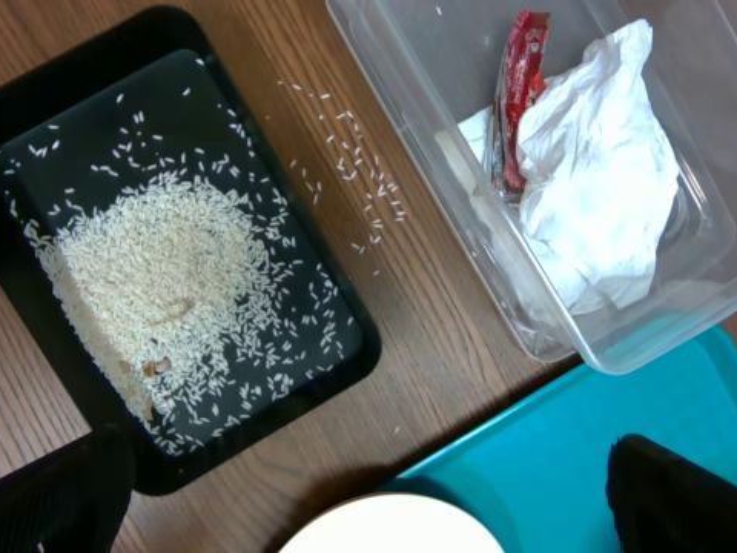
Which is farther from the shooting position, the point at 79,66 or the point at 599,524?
the point at 599,524

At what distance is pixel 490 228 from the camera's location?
35.0cm

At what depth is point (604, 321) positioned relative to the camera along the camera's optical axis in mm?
368

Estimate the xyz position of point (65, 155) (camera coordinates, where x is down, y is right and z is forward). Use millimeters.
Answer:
(-83, -209, 343)

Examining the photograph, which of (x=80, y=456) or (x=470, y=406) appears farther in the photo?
(x=470, y=406)

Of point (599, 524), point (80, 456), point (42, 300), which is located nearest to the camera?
point (80, 456)

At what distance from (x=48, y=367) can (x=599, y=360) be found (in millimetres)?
355

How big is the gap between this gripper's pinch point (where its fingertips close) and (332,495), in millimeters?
294

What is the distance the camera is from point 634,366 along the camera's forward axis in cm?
26.4

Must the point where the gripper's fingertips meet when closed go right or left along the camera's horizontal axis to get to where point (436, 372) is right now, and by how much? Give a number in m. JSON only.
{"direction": "right", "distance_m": 0.050}

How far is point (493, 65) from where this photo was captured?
35.9 cm

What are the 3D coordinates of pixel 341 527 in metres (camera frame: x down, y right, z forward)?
(0.174, -0.019, 0.345)

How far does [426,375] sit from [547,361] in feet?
0.297

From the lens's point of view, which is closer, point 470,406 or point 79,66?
point 79,66

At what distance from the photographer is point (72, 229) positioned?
1.125 feet

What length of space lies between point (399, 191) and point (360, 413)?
16.4 centimetres

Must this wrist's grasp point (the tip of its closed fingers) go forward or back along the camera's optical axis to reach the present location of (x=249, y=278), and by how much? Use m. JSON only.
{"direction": "forward", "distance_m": 0.258}

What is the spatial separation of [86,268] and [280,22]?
219mm

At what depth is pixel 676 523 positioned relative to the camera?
0.247ft

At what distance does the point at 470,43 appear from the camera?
1.175ft

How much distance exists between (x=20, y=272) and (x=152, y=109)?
14.1cm

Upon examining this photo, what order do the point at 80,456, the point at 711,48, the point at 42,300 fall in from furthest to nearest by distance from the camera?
the point at 42,300
the point at 711,48
the point at 80,456

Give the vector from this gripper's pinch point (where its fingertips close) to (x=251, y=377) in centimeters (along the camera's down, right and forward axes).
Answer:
(3.7, -8.3, 25.8)

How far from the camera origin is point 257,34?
1.159ft

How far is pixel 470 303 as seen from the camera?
36.8cm

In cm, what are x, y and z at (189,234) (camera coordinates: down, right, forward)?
(-2.9, -12.5, 34.9)

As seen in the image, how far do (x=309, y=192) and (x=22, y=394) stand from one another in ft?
0.796
